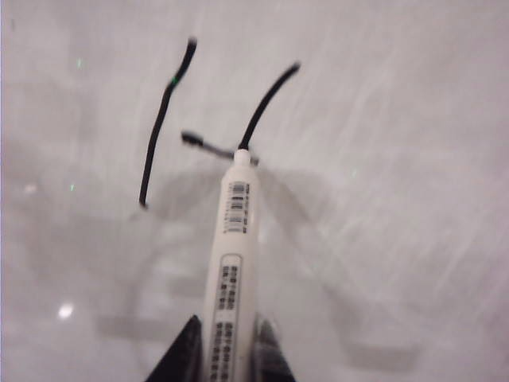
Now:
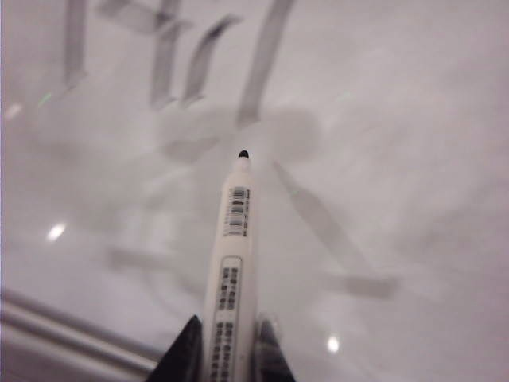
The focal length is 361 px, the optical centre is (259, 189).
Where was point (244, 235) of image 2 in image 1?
moved
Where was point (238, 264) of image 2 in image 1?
moved
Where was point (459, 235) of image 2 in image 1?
out of view
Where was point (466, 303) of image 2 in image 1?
out of view
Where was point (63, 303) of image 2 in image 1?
out of view
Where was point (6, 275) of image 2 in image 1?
out of view
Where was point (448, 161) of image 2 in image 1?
out of view
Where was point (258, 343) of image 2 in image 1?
on the gripper
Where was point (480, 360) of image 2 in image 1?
out of view
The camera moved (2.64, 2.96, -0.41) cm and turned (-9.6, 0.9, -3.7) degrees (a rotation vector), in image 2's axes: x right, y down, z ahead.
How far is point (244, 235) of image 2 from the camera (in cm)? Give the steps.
Same point in image 1: it moved, so can't triangulate
Depth ≈ 11.7 cm
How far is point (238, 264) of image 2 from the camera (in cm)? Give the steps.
Same point in image 1: it moved, so can't triangulate
Depth ≈ 10.7 cm
